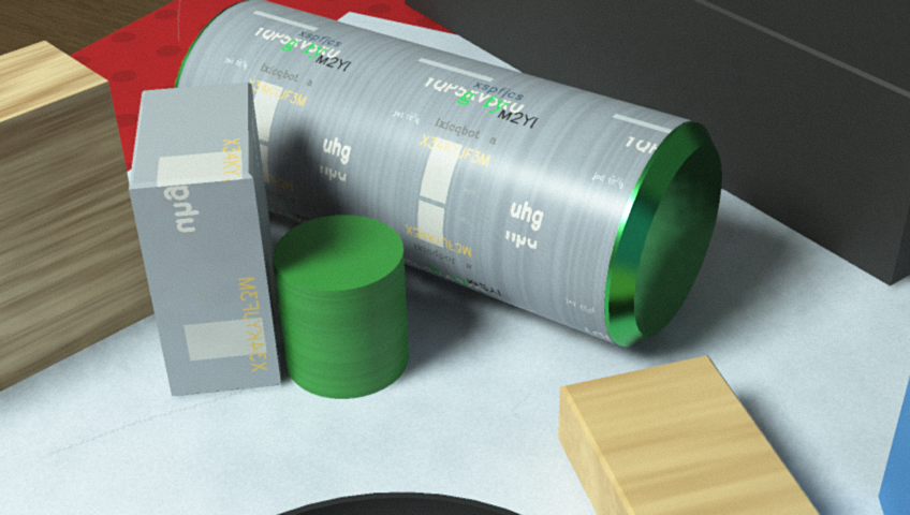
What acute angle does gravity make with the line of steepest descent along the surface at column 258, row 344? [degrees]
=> 0 deg.
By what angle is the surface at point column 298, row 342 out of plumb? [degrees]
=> 0 deg.
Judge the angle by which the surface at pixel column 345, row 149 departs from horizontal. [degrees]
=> 61 deg.
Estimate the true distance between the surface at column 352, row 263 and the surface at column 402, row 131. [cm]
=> 3.5 centimeters.
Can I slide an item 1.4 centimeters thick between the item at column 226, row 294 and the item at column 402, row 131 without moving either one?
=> Nope.
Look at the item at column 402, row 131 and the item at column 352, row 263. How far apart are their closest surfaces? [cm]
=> 0.7 centimeters.
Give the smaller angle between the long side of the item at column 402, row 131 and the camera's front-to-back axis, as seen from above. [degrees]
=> 56 deg.
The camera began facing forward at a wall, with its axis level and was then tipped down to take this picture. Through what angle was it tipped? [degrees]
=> 36 deg.
